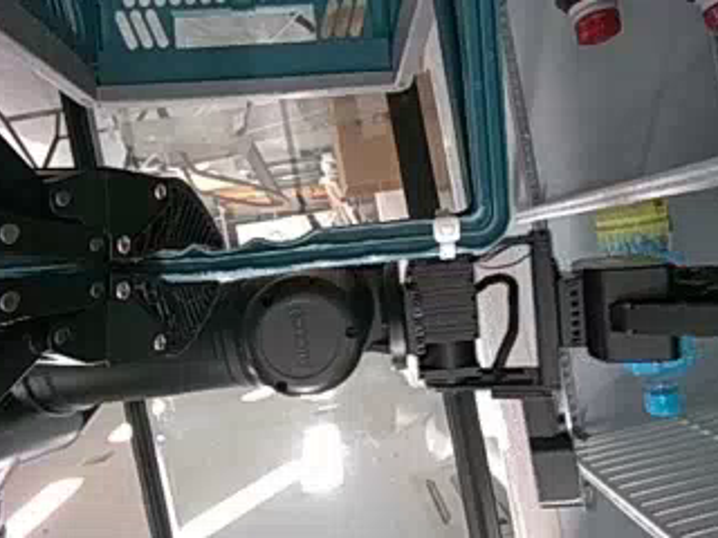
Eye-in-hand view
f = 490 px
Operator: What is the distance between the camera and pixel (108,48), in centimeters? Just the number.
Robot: 35.2
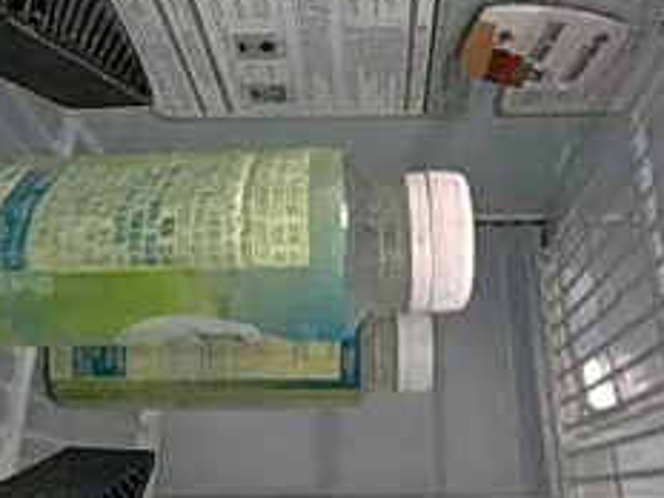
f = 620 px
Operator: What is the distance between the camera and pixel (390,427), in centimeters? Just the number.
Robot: 43.1
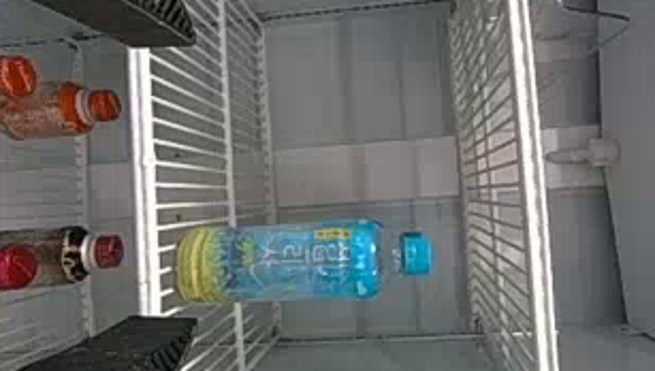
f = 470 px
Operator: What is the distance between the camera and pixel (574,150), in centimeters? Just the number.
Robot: 58.6
